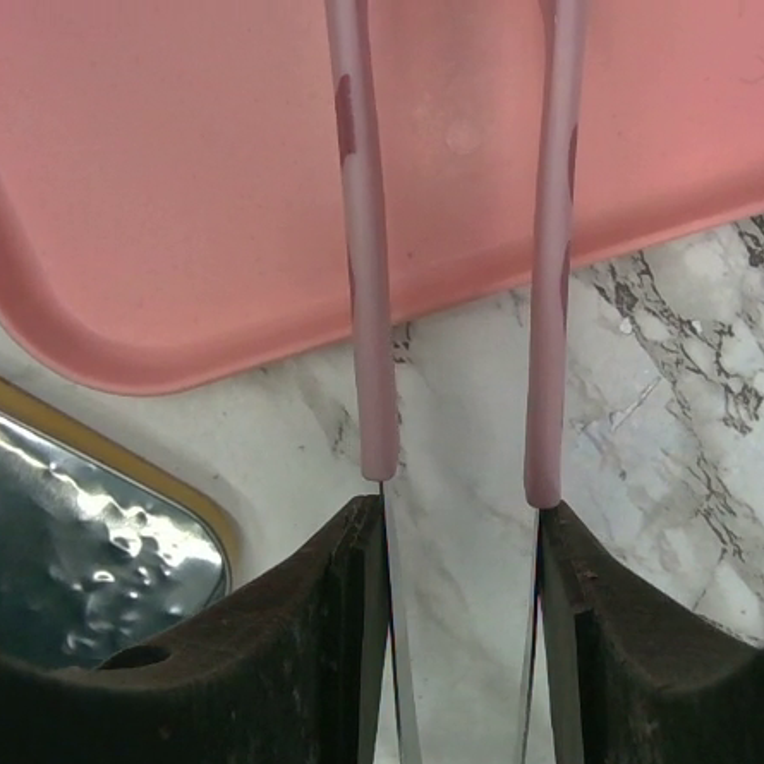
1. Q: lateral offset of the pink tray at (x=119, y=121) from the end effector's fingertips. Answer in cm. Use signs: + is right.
-7.6
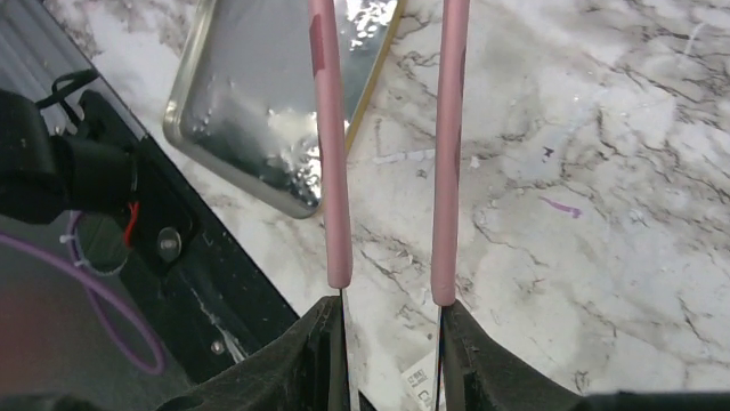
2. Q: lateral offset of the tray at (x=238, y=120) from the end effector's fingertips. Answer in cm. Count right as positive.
-13.4
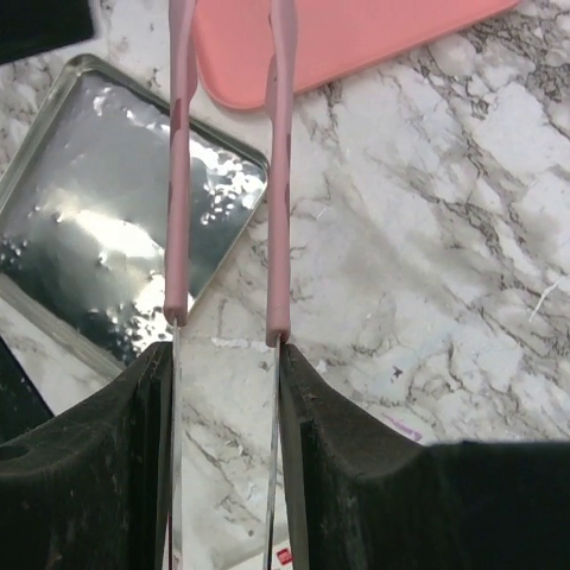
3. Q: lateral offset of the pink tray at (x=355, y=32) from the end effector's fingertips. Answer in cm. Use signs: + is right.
7.7
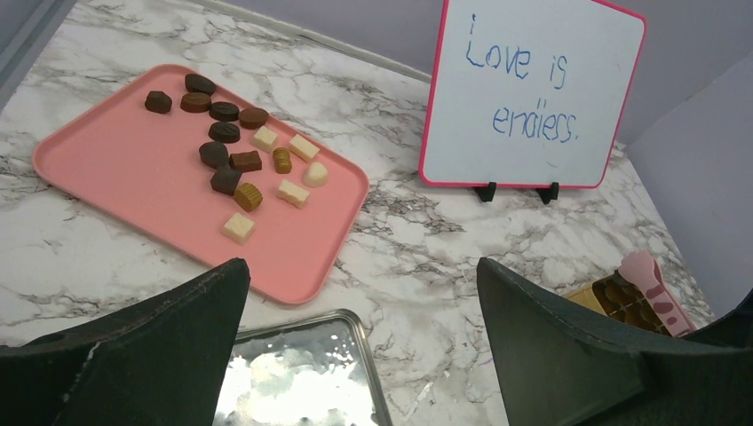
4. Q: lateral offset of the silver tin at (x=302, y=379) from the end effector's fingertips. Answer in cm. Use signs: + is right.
-6.6
